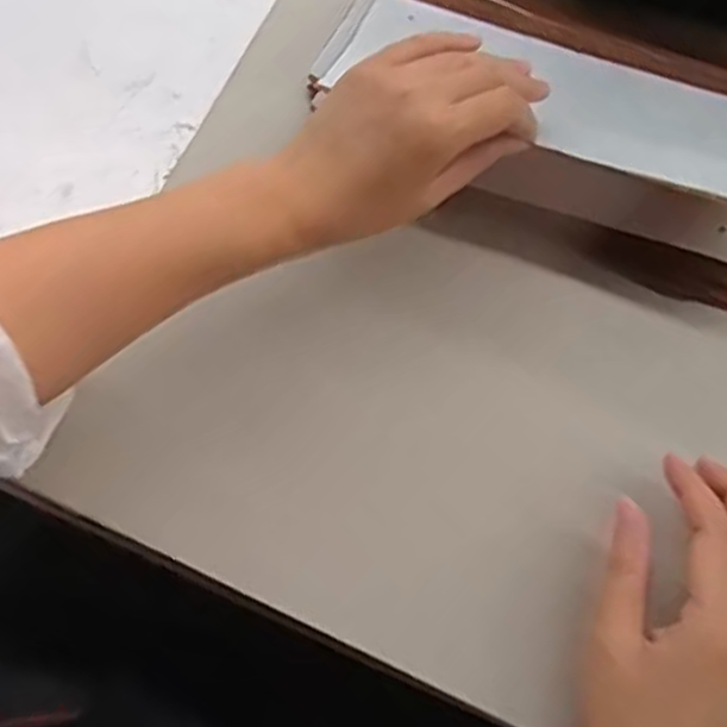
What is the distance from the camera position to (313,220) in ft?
1.333

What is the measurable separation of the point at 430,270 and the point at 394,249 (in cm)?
2.4

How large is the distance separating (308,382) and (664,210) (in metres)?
0.221

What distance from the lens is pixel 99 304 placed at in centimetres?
38.7

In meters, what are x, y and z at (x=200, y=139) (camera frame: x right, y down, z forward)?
(-0.099, -0.138, 0.511)

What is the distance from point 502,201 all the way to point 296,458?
0.610 feet

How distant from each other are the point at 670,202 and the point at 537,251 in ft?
0.254

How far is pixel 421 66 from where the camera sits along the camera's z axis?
0.407m

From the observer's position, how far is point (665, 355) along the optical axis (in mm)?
490

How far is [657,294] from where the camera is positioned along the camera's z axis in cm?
49.2

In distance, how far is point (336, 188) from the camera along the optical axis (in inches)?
15.70

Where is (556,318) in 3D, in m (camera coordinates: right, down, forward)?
(0.109, -0.030, 0.501)

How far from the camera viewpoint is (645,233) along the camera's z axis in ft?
1.585

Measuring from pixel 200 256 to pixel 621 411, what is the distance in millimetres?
247

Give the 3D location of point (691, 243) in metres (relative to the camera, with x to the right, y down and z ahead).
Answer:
(0.180, -0.070, 0.478)

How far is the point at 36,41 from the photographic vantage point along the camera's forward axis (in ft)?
1.758

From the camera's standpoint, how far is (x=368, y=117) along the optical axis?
392 mm

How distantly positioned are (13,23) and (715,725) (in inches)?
21.30
